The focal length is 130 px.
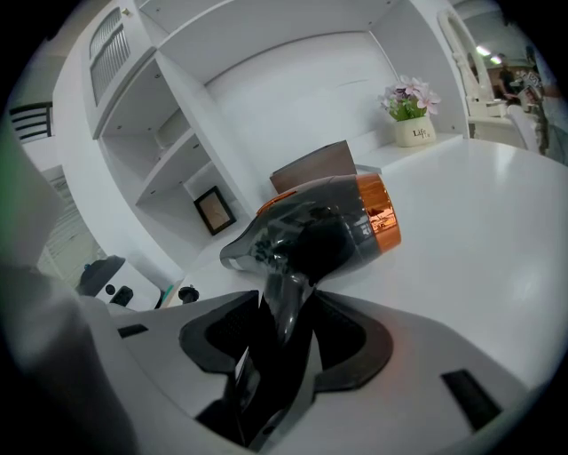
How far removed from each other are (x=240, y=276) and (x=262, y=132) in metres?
0.44

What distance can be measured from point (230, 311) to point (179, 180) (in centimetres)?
48.5

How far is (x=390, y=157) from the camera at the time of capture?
0.909 feet

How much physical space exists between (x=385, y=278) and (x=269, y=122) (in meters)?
0.51

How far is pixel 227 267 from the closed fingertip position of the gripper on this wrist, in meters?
0.14

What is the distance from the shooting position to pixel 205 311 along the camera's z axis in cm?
6.1

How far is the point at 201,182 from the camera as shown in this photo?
0.45 metres

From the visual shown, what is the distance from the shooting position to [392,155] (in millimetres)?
281

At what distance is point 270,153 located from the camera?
16.86 inches

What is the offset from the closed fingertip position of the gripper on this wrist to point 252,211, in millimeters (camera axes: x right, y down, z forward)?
(-59, -84, 154)

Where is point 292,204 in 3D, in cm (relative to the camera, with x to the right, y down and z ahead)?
(0.5, -1.7, 10.5)

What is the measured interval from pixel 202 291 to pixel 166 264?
0.66 meters

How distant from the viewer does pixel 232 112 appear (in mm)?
356

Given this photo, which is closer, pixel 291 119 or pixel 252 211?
pixel 252 211

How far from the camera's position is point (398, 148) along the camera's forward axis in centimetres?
30.1

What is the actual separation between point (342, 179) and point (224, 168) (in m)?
0.21

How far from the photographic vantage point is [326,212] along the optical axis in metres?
0.09

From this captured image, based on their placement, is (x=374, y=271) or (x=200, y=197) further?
(x=200, y=197)

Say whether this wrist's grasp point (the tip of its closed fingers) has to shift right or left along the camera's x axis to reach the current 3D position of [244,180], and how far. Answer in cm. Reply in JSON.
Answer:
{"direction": "left", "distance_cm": 8.5}

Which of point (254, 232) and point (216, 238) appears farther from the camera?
point (216, 238)

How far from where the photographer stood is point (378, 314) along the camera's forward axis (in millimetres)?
57

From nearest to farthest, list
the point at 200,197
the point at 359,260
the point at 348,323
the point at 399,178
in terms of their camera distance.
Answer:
the point at 348,323, the point at 359,260, the point at 399,178, the point at 200,197

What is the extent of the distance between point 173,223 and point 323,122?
59.1 cm

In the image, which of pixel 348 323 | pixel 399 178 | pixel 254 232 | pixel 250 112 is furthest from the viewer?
pixel 250 112

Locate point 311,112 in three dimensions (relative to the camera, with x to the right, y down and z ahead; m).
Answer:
(0.089, -0.385, 0.366)

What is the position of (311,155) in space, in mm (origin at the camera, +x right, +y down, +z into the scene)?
(57, -159, 277)

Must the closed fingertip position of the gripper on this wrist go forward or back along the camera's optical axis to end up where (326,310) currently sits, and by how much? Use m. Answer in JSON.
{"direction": "back", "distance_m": 0.026}
